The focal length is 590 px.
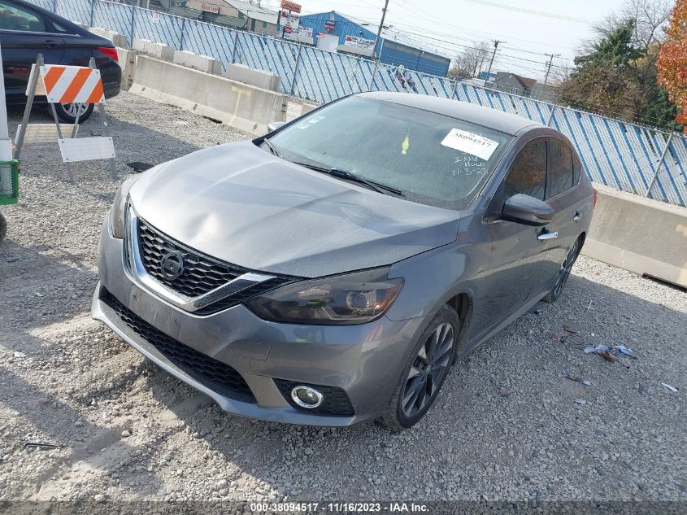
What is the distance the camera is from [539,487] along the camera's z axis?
10.7 feet

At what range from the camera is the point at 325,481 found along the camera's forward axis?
9.62 ft

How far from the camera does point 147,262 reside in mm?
2988

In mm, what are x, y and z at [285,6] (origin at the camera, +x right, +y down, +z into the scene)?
(-6867, -29791, 70438)

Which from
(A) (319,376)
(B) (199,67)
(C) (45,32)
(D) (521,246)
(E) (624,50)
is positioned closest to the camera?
(A) (319,376)

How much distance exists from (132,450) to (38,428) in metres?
0.46

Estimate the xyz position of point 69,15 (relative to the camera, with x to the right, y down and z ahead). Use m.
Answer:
(-13.04, -11.53, 28.17)

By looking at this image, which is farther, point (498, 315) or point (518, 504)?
point (498, 315)

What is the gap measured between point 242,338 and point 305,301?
1.08 ft

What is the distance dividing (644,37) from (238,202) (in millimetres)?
47292

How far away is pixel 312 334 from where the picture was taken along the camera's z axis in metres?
2.67

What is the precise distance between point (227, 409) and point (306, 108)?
9.14 m

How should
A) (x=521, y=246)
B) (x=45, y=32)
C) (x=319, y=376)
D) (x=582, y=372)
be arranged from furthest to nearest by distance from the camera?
(x=45, y=32)
(x=582, y=372)
(x=521, y=246)
(x=319, y=376)

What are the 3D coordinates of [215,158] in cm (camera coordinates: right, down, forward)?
(-82, -63, 379)

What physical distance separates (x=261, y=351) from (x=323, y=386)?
336 mm

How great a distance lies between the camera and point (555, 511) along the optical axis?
3117 millimetres

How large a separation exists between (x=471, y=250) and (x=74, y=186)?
4.81 m

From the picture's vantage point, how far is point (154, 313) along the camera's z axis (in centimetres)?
287

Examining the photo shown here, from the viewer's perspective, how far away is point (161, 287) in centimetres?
287

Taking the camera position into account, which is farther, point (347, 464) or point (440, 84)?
point (440, 84)

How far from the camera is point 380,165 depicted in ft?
12.7

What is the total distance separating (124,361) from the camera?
137 inches

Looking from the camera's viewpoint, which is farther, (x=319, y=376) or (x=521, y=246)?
(x=521, y=246)
